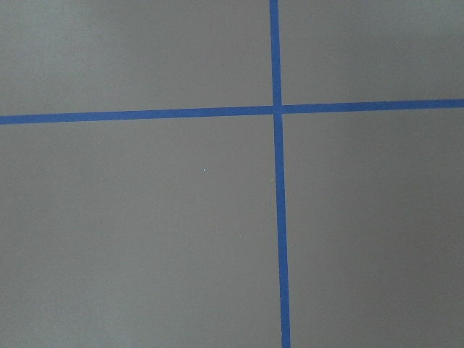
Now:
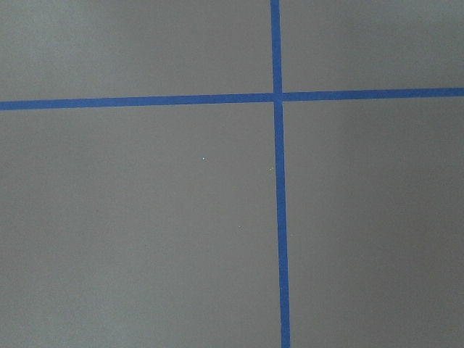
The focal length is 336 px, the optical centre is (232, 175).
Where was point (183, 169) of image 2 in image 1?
[185, 180]
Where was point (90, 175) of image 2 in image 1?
[94, 186]
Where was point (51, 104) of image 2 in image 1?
[57, 117]
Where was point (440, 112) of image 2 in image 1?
[437, 123]
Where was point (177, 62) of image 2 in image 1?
[179, 76]
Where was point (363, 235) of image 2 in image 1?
[362, 245]
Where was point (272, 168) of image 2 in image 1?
[272, 179]
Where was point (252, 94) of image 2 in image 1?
[252, 107]
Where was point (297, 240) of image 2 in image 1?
[297, 250]
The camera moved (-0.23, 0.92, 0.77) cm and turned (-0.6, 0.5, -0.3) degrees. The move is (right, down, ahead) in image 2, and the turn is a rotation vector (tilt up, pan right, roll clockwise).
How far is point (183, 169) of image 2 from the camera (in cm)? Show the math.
Same point in image 1: (185, 180)
Lens distortion: small
Without the rotation = (185, 180) rotated by (0.6, -0.5, 0.3) degrees = (182, 176)
Disparity in y = 176 - 169 = 7 px, too small to triangulate
Depth by eye ~ 38.0 cm
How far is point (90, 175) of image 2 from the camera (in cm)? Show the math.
Same point in image 1: (94, 186)
Lens distortion: small
Without the rotation = (94, 186) rotated by (0.6, -0.5, 0.3) degrees = (91, 182)
Disparity in y = 182 - 175 = 7 px, too small to triangulate
Depth by eye ~ 38.1 cm
